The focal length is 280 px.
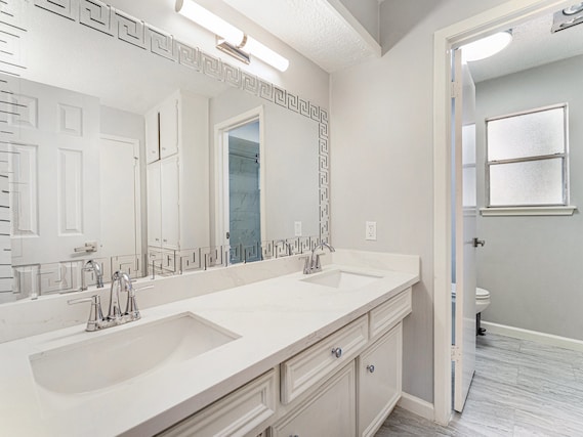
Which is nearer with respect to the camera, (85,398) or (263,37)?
(85,398)

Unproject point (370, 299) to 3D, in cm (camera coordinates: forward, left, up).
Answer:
(113, -31, -32)

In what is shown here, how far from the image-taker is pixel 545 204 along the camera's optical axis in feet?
8.19

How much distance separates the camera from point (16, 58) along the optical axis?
73cm

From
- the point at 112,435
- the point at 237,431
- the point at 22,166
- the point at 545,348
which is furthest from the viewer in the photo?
the point at 545,348

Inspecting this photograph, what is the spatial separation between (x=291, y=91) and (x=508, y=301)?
2.72 metres

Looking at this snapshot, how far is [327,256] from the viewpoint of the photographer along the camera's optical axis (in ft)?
6.15

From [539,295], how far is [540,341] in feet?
1.30

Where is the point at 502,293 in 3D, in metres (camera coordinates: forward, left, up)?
(2.70, -1.97, -0.70)

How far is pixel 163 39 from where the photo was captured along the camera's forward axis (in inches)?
40.8

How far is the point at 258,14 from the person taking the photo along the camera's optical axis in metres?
1.32

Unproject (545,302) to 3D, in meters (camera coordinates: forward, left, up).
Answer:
(2.51, -2.19, -0.73)

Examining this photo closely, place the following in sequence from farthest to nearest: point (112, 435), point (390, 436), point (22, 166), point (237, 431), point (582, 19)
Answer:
point (582, 19) → point (390, 436) → point (22, 166) → point (237, 431) → point (112, 435)

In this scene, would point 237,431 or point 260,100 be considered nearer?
point 237,431

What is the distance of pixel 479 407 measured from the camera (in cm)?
167

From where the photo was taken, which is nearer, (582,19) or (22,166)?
(22,166)

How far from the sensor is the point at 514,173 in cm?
265

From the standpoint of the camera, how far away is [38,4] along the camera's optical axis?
0.76m

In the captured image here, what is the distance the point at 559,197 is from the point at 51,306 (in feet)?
11.2

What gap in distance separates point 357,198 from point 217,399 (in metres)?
1.46

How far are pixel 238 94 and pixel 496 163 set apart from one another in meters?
2.61

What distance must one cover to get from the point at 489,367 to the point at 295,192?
196 cm

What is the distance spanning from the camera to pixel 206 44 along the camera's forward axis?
1.17 meters
